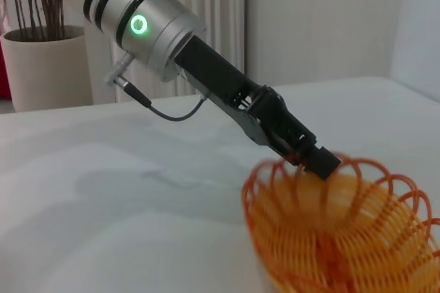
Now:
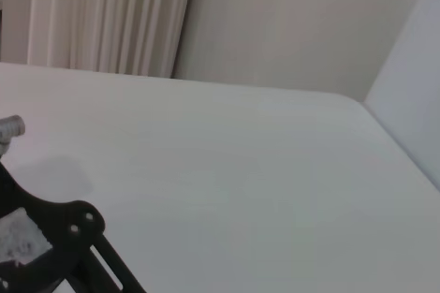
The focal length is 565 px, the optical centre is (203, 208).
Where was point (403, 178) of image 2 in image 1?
[423, 109]
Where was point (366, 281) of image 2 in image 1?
[396, 159]
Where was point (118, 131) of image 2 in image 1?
[203, 120]
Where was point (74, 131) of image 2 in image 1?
[174, 124]
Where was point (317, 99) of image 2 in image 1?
[348, 83]
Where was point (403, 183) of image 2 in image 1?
[422, 112]
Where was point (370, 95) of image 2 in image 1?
[390, 71]
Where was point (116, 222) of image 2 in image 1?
[212, 157]
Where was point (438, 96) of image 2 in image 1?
[434, 47]
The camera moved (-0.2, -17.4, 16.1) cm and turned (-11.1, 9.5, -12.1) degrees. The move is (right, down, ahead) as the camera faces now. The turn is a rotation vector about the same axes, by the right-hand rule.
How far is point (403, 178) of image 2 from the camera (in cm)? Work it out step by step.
Match in image 1: (423, 109)
Lens distortion: small
Corrected for the turn = (423, 109) rotated by (11.1, -9.5, 12.1) degrees = (355, 39)
Disparity in y = 39 − 178 = -139 px
Pixels from centre = 39 − 208 = -169 px
Depth = (focal length × move down − pixels from centre × move ahead) ÷ disparity = (565 × (-17.4) − (-169) × 16.1) ÷ (-139) = (-9831 − (-2720.9)) ÷ (-139) = -7110.1 ÷ (-139) = 51.2 cm
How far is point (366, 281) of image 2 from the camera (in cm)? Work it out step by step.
Match in image 1: (396, 159)
Lens distortion: small
Corrected for the turn = (396, 159) rotated by (11.1, -9.5, 12.1) degrees = (318, 83)
Disparity in y = 83 − 281 = -198 px
Pixels from centre = 83 − 208 = -125 px
Depth = (focal length × move down − pixels from centre × move ahead) ÷ disparity = (565 × (-17.4) − (-125) × 16.1) ÷ (-198) = (-9831 − (-2012.5)) ÷ (-198) = -7818.5 ÷ (-198) = 39.5 cm
